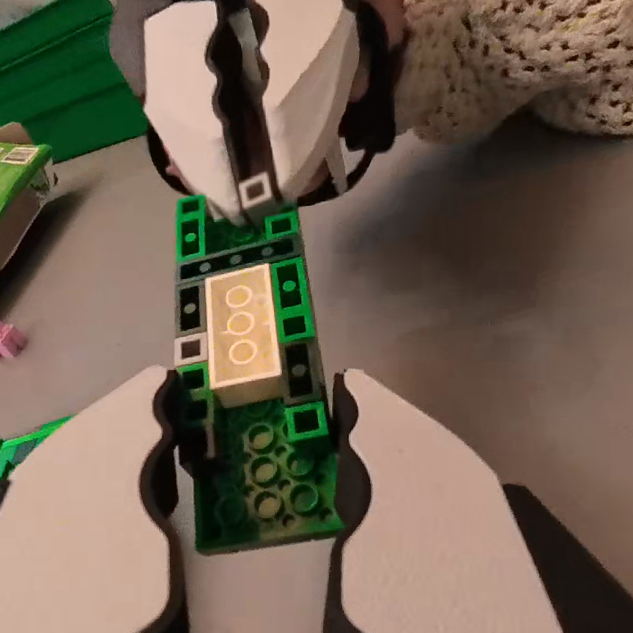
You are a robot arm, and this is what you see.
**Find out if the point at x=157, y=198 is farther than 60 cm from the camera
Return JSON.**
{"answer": false}

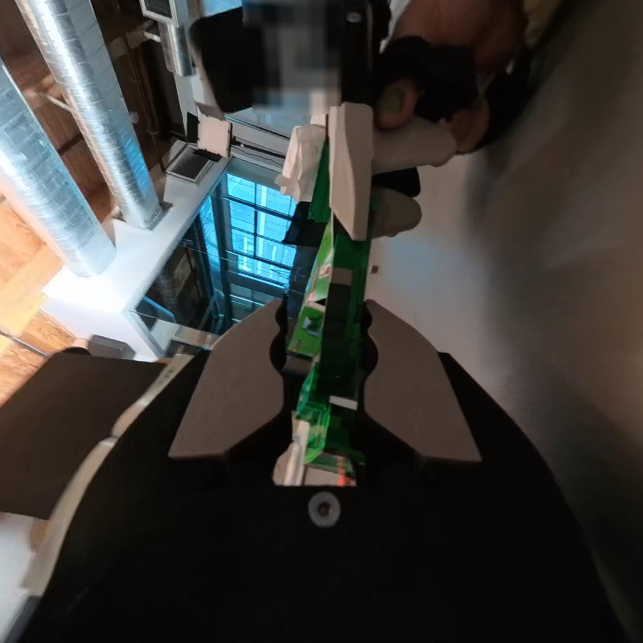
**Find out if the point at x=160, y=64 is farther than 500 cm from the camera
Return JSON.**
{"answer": false}

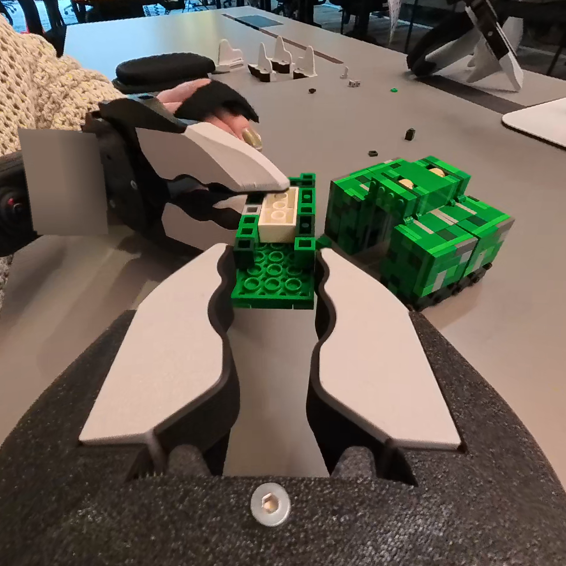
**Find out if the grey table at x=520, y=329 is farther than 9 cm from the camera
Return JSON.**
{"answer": true}

